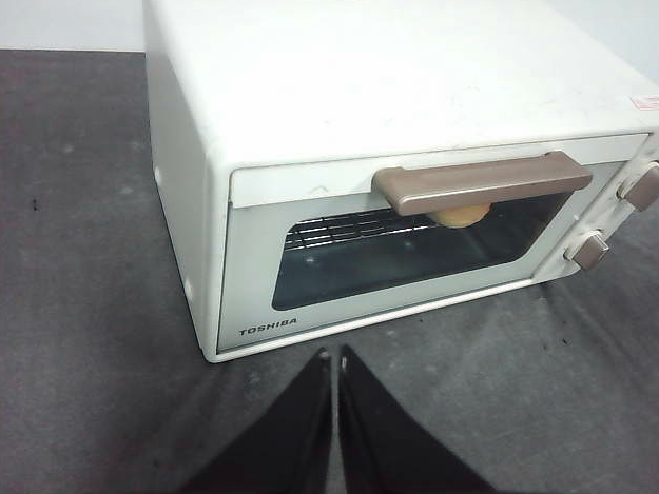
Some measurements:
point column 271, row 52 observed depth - 0.275 m.
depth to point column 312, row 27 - 0.310 m.
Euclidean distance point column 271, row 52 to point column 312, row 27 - 0.051 m.
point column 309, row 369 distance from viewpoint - 0.104 m.
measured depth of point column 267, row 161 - 0.216 m.
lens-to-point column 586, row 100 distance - 0.320 m.
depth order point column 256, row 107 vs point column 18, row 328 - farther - Point column 18, row 328.
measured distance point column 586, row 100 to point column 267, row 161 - 0.233 m.
